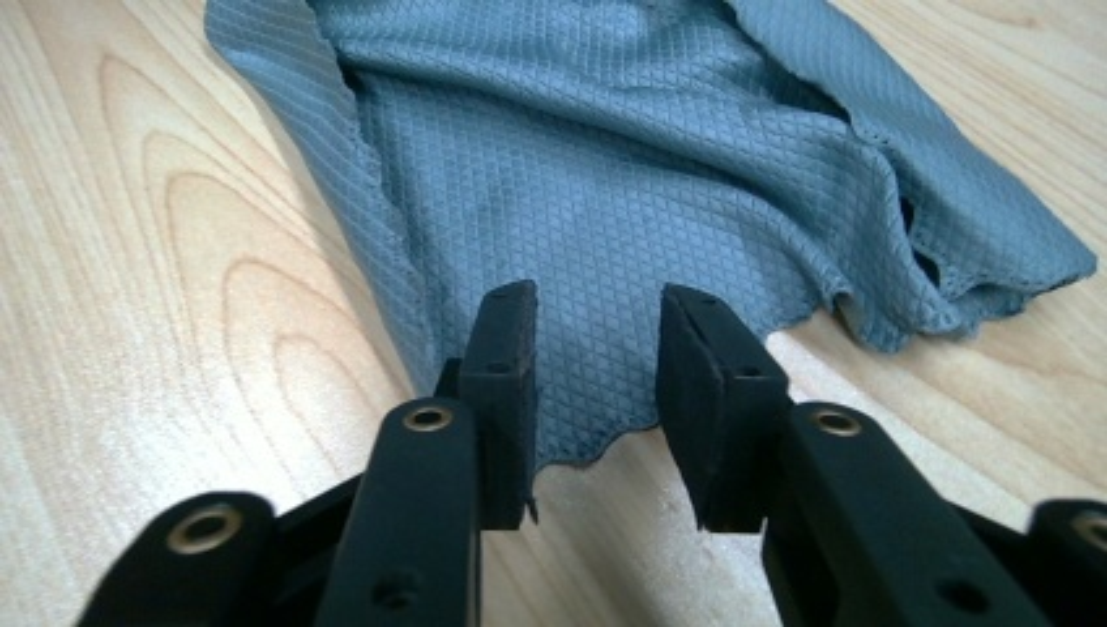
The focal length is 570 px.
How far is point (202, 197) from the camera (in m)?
0.127
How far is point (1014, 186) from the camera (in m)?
0.109
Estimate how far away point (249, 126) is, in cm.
13.7
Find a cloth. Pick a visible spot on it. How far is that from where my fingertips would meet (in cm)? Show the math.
Where the fingertips would meet: at (597, 346), depth: about 11.2 cm
Cloth: at (627, 144), depth: about 12.6 cm
Ahead = object depth - fingertip depth = 12.6 - 11.2 = 1.4 cm
Right of the fingertips: about 0.8 cm
Down from the fingertips: about -4.4 cm
Straight-line distance = sqrt(ahead^2 + right^2 + down^2) = sqrt(1.4^2 + 0.8^2 + (-4.4)^2) = 4.7 cm
